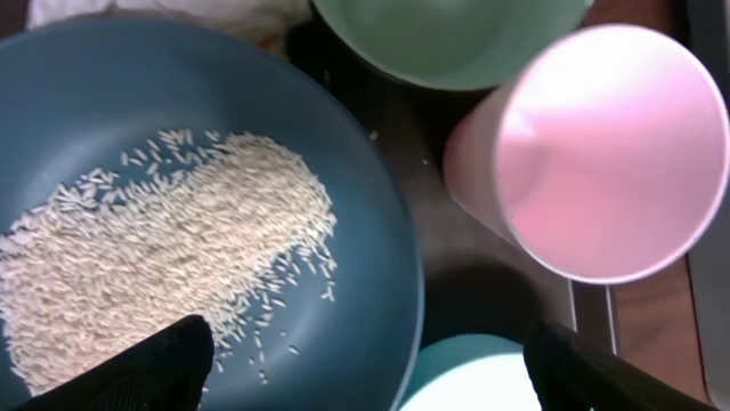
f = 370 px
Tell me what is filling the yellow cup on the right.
The cup on the right is pink, not yellow, and it looks empty.
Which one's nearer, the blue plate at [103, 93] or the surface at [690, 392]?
blue plate at [103, 93]
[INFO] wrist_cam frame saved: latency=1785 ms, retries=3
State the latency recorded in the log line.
The recorded latency is 1785 ms.
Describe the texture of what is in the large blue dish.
It has a grainy texture made up of many small, pale, elongated grains.
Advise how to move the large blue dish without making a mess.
Keep it level and move it slowly so the loose grains don't spill over the rim.
